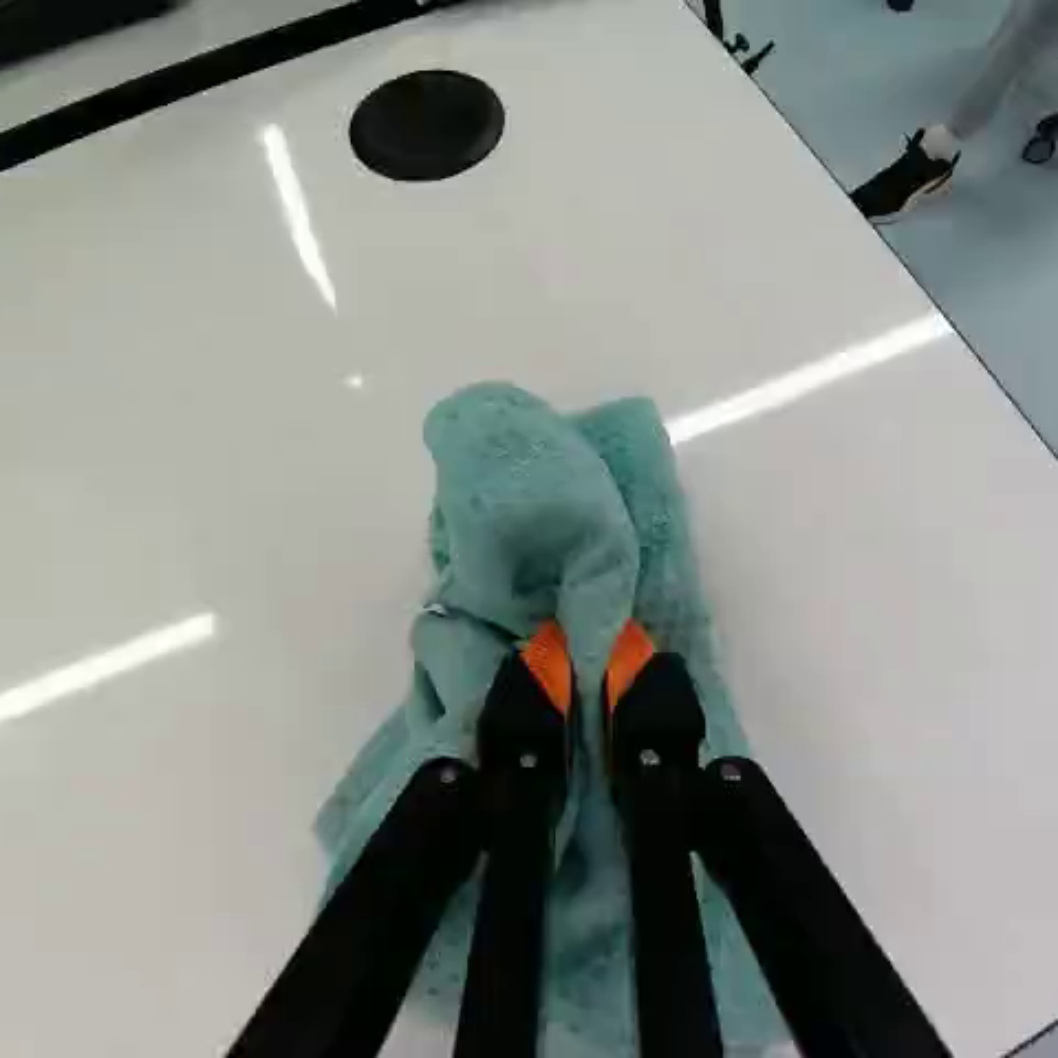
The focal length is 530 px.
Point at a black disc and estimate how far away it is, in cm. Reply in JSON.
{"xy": [428, 126], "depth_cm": 30.1}
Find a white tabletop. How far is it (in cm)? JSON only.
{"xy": [124, 474], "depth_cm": 24.2}
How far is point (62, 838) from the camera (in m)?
0.195
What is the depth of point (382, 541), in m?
0.231
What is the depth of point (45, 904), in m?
0.187
